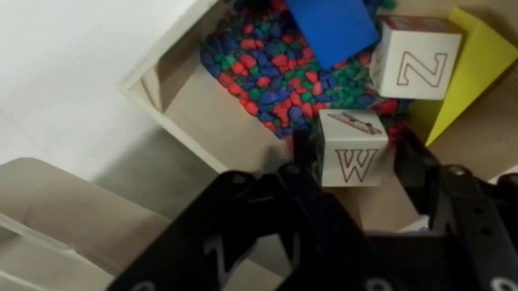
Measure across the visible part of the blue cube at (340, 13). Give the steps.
Real size ≈ 2.8 cm
Endpoints: (303, 34), (362, 1)
Apparent size = √((362 - 303)² + (34 - 1)²) = 68 px
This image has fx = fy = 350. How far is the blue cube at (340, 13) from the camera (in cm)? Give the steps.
Distance from the camera = focal length × real size / apparent size = 350 × 2.8 / 68 = 14.4 cm
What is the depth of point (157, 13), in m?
0.176
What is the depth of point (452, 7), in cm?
16.7
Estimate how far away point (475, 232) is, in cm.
8.8
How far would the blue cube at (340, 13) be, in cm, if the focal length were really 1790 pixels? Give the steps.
Distance from the camera = focal length × real size / apparent size = 1790 × 2.8 / 68 = 73.7 cm
